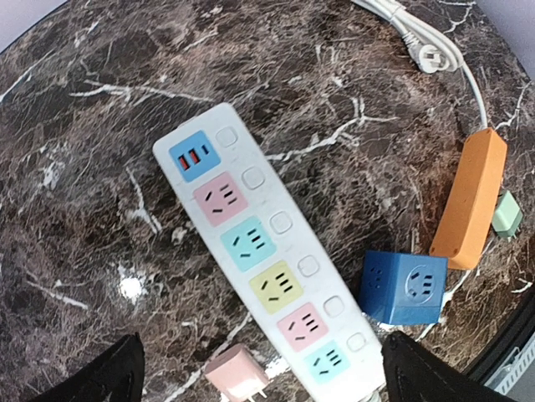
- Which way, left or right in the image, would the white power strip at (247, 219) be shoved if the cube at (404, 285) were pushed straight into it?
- Left
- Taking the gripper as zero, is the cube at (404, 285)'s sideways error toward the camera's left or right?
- Right
